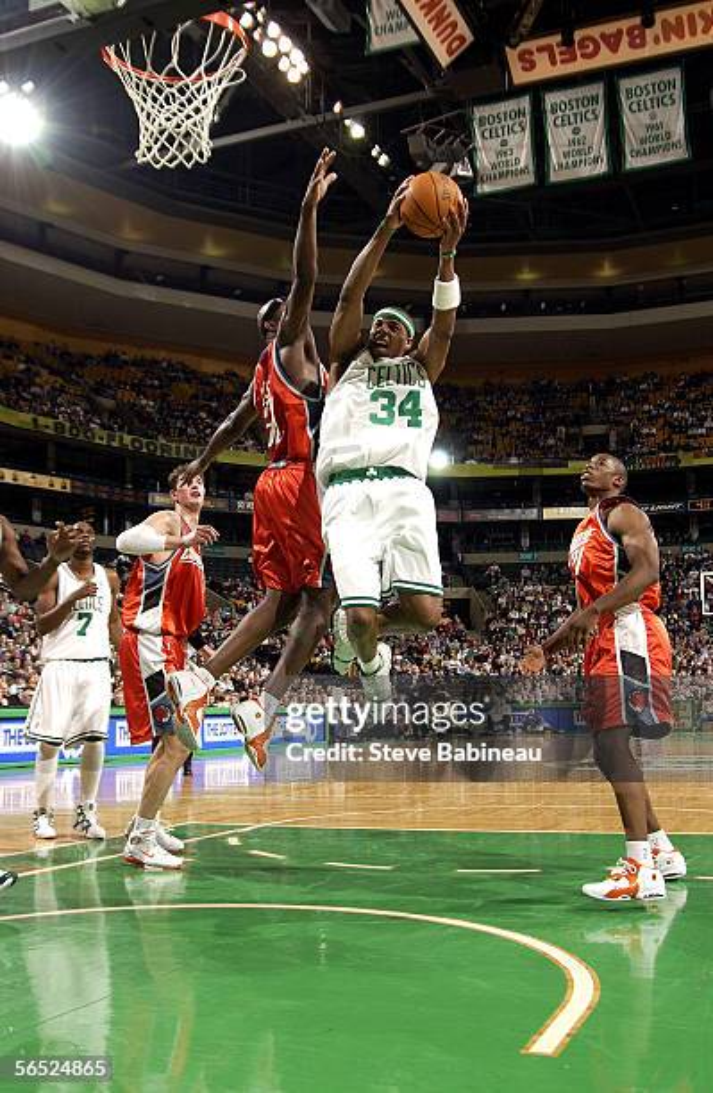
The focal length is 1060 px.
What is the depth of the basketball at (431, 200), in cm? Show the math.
Opposite edges: (431, 170), (431, 239)
True span ≈ 33.1 cm
Apparent span = 239 − 170 = 69 px
Depth = focal length × true span ÷ apparent span = 1060 × 33.1 ÷ 69 = 508.5 cm
